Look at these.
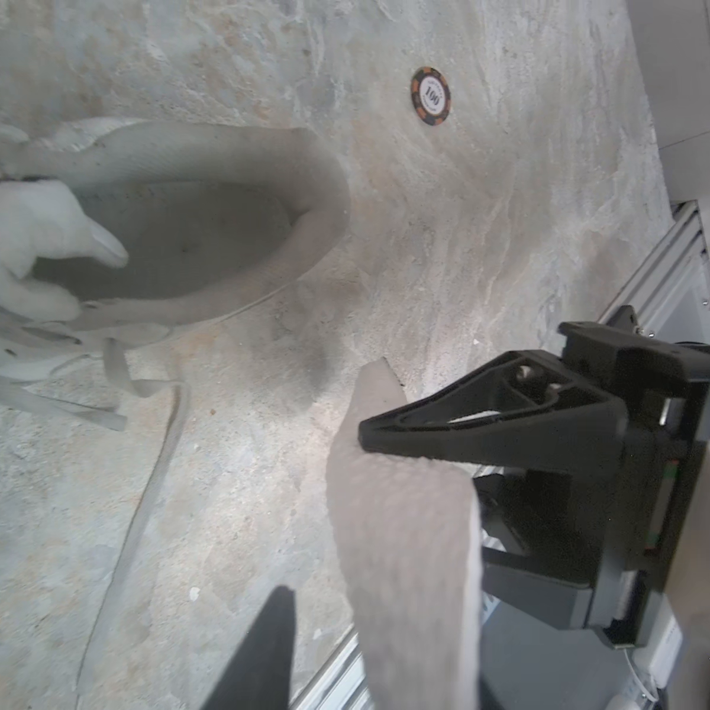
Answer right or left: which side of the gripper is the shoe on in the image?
left
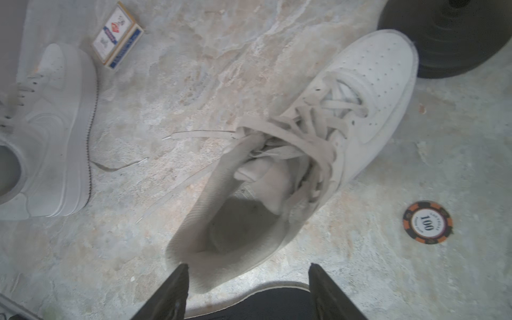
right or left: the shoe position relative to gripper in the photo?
left
